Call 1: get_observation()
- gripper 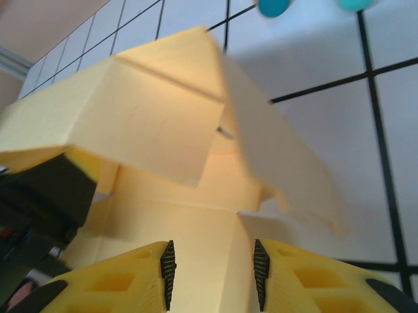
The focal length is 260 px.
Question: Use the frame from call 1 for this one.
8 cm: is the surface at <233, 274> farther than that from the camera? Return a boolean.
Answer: True

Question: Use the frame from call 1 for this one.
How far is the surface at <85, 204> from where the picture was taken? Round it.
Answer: The surface at <85, 204> sits about 20 cm away.

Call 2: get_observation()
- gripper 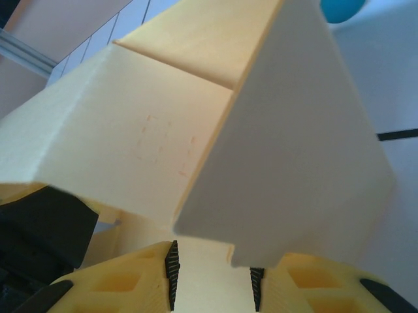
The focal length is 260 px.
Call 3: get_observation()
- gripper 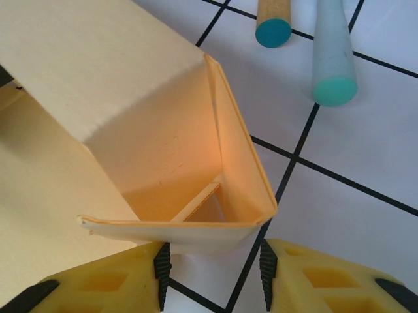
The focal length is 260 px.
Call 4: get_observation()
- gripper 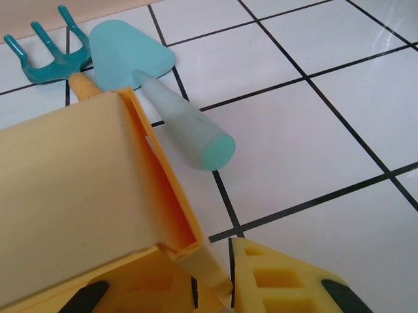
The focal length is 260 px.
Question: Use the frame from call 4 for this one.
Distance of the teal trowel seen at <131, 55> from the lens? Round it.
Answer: Somewhere near 24 cm.

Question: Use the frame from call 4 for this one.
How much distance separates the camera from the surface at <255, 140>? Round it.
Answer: 18 cm.

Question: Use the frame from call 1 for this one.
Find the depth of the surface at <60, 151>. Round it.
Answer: Roughly 19 cm from the viewpoint.

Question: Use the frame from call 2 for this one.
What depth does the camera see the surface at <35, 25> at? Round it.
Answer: Roughly 56 cm from the viewpoint.

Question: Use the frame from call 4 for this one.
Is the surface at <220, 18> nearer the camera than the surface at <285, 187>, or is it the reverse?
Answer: Closer: the surface at <285, 187>

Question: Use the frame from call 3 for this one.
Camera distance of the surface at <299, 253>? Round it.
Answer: The depth is 8 cm.

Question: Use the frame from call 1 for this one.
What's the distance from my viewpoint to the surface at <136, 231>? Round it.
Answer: It's 21 cm away.

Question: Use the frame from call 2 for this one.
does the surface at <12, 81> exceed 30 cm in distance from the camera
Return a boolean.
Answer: True

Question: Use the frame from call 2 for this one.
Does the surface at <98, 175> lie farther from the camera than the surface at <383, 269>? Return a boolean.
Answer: False

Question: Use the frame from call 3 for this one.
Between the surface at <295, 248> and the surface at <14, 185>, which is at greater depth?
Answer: I'd go with the surface at <14, 185>.

